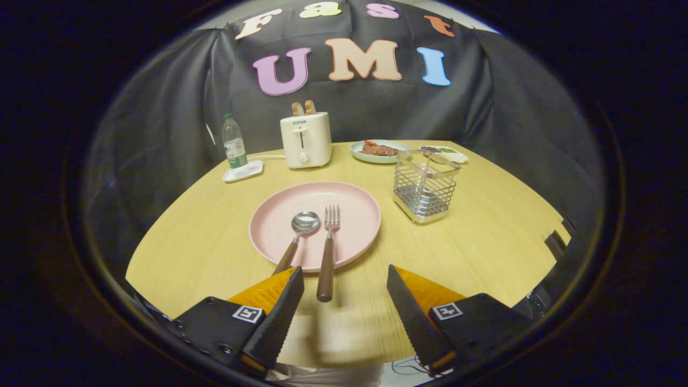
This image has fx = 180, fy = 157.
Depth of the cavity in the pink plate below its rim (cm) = 3
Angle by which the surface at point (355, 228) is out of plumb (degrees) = 83
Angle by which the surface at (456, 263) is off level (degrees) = 0
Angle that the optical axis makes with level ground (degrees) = 35
